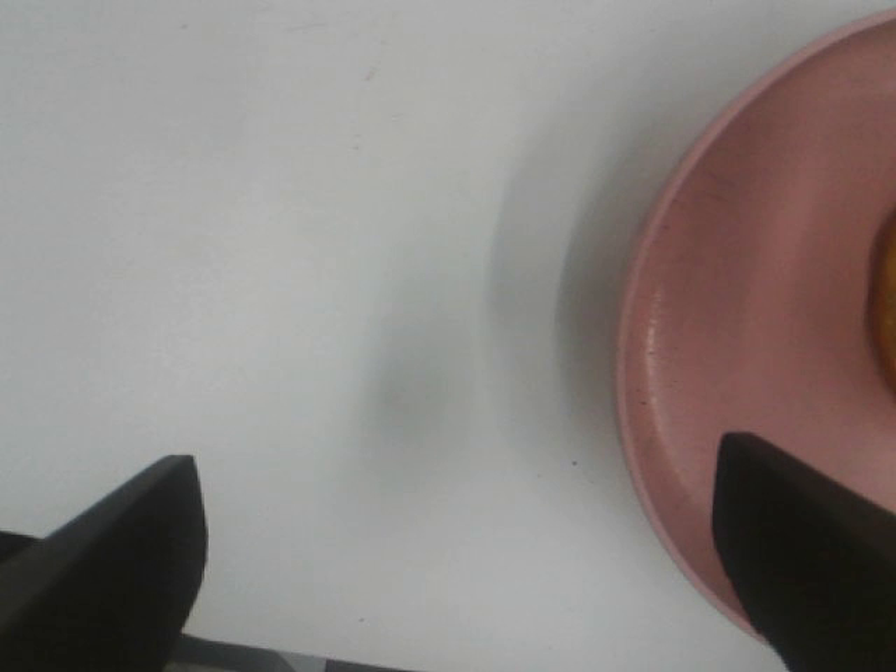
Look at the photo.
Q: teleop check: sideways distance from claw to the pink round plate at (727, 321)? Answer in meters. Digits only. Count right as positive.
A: +0.094
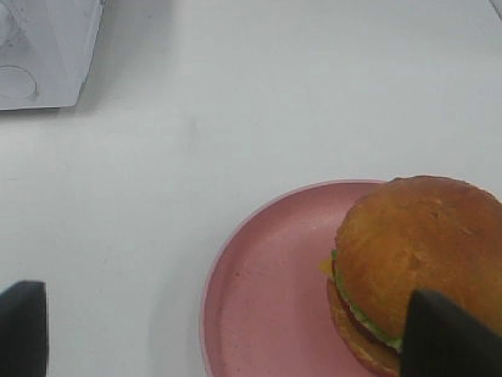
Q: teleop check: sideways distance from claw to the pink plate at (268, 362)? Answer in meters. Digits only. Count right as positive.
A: +0.026
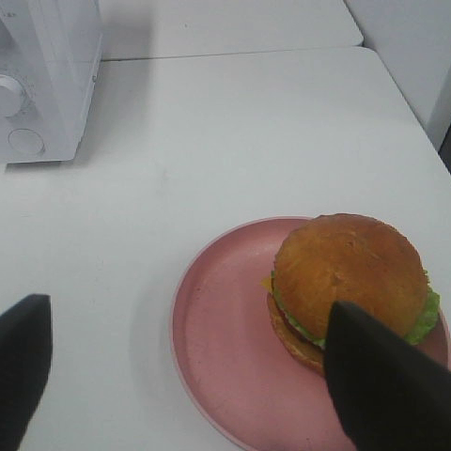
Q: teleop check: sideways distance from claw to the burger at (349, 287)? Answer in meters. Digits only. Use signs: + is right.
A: +0.102
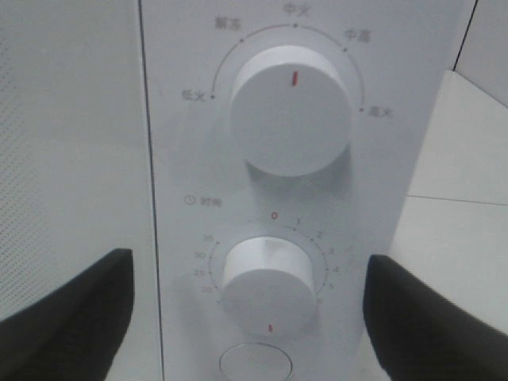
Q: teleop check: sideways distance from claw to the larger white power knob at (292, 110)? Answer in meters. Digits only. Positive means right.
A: +0.011
